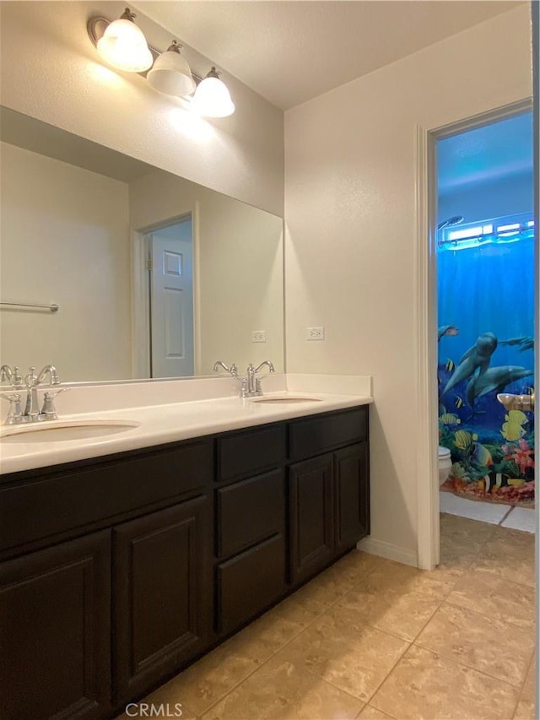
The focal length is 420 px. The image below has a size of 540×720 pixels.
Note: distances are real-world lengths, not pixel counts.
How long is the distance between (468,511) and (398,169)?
213cm

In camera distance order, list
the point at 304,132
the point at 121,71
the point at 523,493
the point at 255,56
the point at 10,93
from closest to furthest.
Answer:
1. the point at 10,93
2. the point at 121,71
3. the point at 255,56
4. the point at 304,132
5. the point at 523,493

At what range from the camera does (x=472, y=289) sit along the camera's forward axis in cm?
321

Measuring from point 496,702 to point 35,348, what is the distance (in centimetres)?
182

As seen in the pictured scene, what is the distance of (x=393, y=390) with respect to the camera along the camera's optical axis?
2.04 meters

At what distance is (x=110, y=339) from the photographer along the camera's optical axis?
1.70 m

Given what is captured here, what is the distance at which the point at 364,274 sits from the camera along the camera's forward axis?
2.13 m

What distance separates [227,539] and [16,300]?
1089 mm

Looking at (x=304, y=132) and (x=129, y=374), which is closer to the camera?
(x=129, y=374)

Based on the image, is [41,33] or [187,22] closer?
[41,33]

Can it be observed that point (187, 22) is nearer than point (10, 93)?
No

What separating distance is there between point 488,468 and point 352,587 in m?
1.77

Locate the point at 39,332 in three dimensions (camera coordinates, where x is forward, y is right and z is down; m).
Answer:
(1.49, -0.83, -0.10)

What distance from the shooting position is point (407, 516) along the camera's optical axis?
6.64 feet

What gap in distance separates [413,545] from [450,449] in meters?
1.46

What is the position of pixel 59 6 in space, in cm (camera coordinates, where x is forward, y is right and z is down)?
(146, -74, -124)

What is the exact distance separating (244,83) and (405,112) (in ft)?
2.74

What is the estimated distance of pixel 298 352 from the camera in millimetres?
2404

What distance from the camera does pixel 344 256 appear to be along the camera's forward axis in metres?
2.20

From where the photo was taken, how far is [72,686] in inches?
38.5

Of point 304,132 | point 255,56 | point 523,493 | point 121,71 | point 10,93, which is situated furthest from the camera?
point 523,493

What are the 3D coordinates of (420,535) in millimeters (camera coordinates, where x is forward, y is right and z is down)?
(1974, 715, 833)

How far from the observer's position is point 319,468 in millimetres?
1774
